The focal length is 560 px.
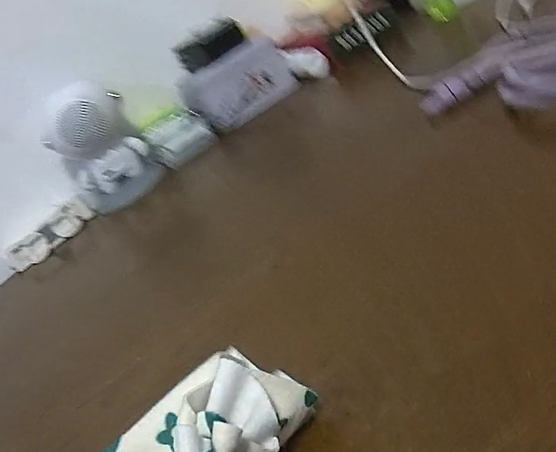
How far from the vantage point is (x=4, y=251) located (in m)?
0.572

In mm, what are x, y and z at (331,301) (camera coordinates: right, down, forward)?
(24, 34, 253)

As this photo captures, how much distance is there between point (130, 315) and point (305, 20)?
1.389 ft

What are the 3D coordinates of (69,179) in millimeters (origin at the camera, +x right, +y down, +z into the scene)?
(-227, -57, 592)

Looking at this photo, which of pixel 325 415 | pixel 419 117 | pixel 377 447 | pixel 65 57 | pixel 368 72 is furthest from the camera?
pixel 65 57

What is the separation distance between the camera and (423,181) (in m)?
0.304

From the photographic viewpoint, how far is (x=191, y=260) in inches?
14.20

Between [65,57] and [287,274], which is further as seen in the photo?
[65,57]

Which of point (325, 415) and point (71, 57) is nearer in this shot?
point (325, 415)

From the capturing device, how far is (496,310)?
200mm

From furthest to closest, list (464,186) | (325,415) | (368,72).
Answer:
(368,72)
(464,186)
(325,415)

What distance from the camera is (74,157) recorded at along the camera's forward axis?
1.787 ft

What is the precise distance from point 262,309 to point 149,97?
1.340 feet

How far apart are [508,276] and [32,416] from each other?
26.9cm

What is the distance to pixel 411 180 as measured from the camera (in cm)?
31.1

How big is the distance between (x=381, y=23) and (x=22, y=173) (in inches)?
16.63

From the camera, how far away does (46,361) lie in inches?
13.72

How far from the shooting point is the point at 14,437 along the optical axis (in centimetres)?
28.9

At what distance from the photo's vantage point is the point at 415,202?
29.1cm

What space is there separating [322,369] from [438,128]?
19.6 centimetres

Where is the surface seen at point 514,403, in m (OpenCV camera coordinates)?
(0.077, 0.052, 0.162)

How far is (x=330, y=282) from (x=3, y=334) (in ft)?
1.045
